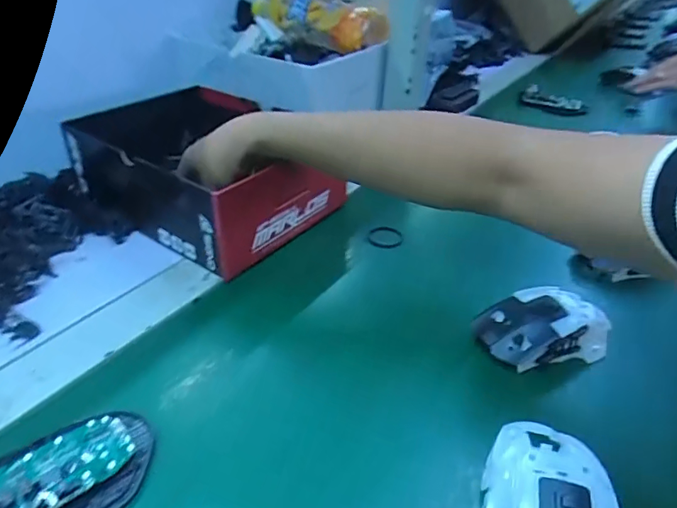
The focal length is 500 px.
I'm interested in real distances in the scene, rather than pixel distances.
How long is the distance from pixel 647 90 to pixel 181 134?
0.74 metres

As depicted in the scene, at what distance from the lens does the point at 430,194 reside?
0.39 m

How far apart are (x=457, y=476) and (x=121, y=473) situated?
24.8 centimetres

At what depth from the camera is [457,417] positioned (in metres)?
0.41

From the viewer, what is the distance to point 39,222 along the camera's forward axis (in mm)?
492

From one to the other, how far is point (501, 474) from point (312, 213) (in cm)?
31.3

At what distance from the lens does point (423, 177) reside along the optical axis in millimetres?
384

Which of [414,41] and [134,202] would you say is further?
[414,41]

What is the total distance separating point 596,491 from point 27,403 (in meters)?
0.35

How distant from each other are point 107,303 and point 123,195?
0.425 ft

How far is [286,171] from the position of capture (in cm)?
53.0

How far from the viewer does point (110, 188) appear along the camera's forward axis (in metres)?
0.51

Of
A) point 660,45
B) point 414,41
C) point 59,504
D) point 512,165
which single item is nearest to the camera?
point 59,504

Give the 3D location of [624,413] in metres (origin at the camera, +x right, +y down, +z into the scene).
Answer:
(0.228, 0.127, 0.394)

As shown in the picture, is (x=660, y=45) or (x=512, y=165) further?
(x=660, y=45)

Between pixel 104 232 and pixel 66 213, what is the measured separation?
0.05 m

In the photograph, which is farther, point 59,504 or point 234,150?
point 234,150

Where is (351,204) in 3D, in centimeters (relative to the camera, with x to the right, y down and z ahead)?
(1.4, -5.4, 53.9)

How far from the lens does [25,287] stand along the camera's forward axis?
42.3 cm

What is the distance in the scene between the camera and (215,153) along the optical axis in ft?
1.41

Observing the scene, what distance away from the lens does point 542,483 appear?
263 mm

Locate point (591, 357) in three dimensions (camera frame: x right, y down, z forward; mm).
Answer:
(193, 79, 377)

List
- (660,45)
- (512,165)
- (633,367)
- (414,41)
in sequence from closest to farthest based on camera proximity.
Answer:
1. (512,165)
2. (633,367)
3. (414,41)
4. (660,45)
